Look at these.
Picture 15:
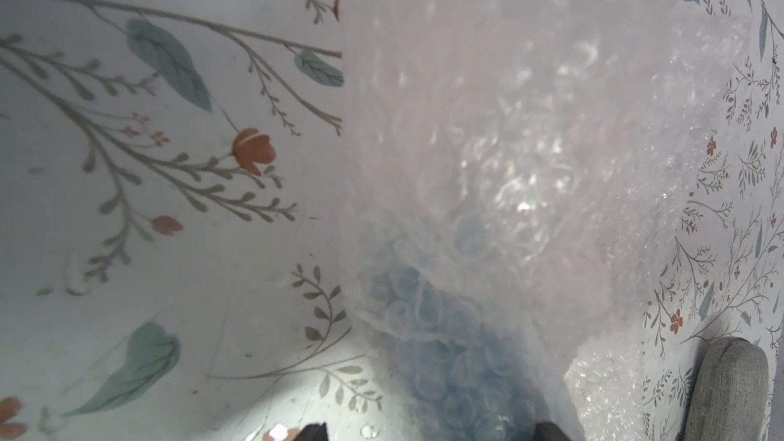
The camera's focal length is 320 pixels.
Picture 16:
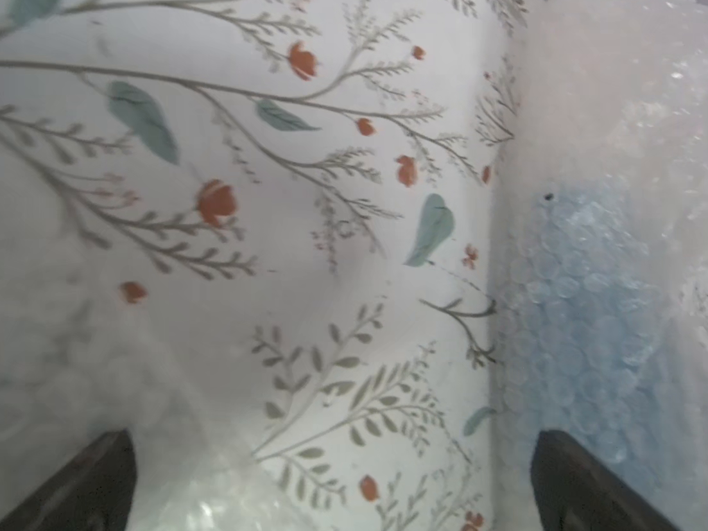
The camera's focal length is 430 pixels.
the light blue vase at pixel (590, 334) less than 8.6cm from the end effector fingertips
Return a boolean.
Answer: False
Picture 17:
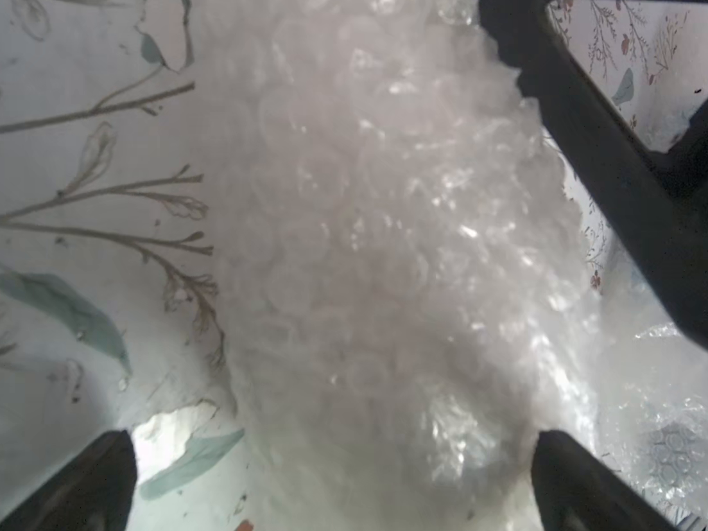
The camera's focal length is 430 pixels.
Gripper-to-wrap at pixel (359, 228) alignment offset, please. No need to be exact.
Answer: Right 0cm and up 5cm.
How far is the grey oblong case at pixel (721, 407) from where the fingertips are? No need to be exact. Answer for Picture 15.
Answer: 29cm.
